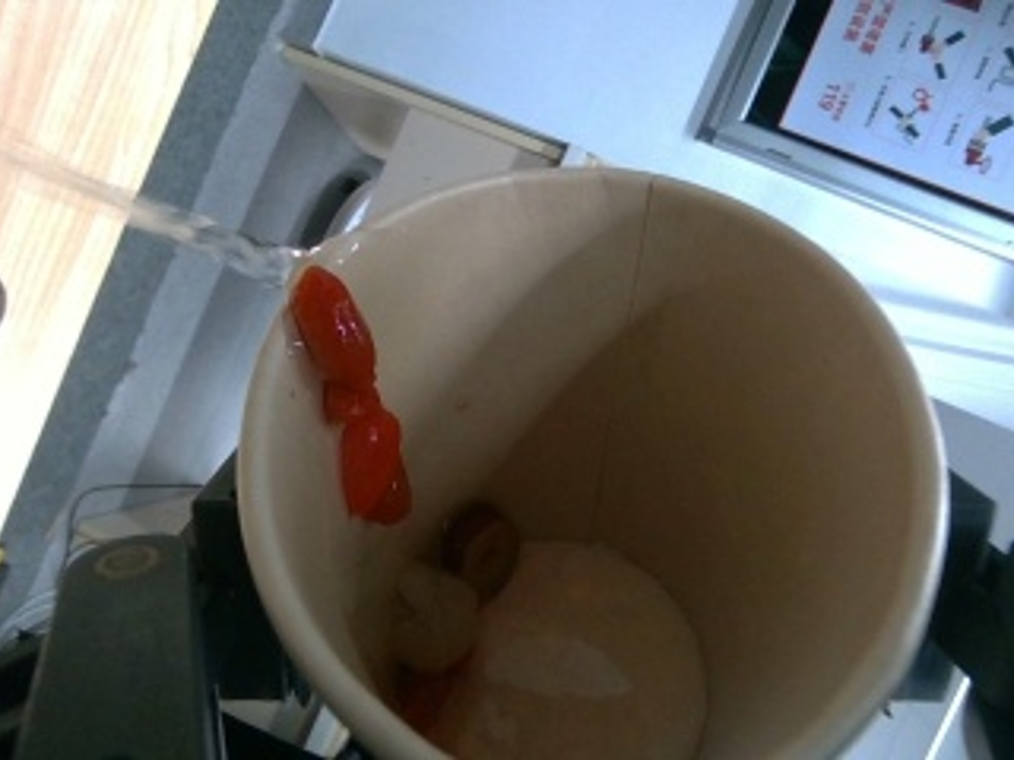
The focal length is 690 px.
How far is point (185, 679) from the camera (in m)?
0.05
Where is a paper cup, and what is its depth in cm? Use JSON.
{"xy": [590, 476], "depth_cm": 14.7}
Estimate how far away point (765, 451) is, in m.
0.10
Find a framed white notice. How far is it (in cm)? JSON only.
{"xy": [993, 96], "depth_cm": 129.7}
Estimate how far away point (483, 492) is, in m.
0.14
